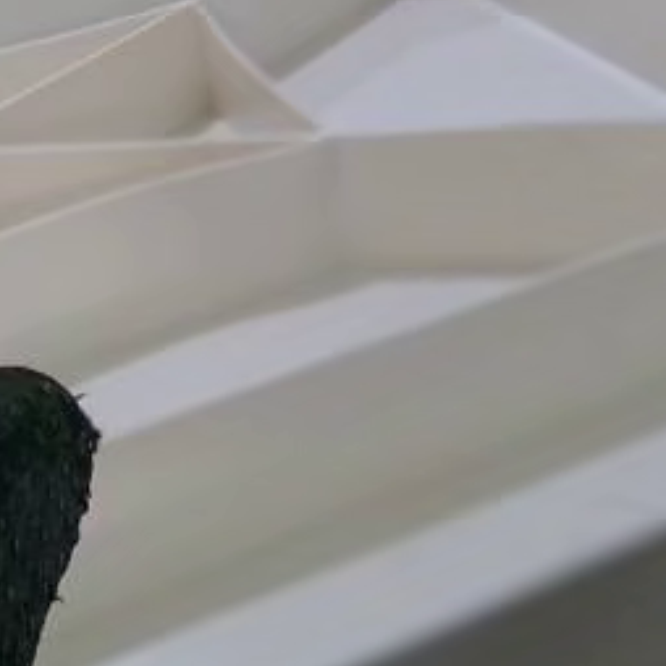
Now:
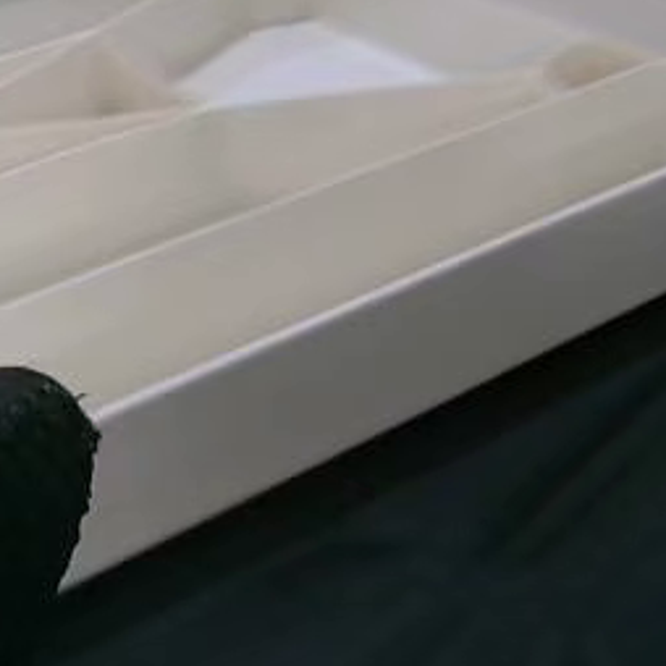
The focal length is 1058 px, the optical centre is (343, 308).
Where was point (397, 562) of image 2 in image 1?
out of view
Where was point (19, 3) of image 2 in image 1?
out of view
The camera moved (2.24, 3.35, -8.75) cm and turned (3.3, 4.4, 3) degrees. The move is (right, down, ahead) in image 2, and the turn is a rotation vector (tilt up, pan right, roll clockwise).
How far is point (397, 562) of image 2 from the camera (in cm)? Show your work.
Same point in image 1: out of view, so can't triangulate
Estimated depth ≈ 20.1 cm
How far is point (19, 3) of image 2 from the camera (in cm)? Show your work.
Same point in image 1: out of view, so can't triangulate
Estimated depth ≈ 39.9 cm
